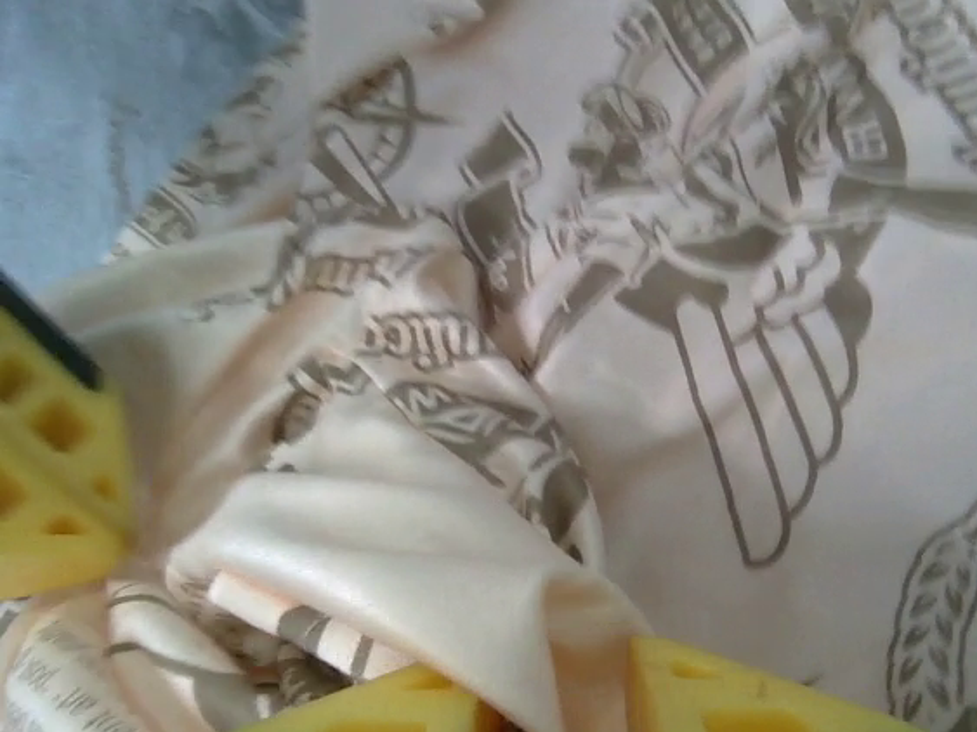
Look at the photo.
To center the t-shirt @ (573, 642) on the tool axis, the gripper moves 0.1 cm to the right and 0.6 cm up.
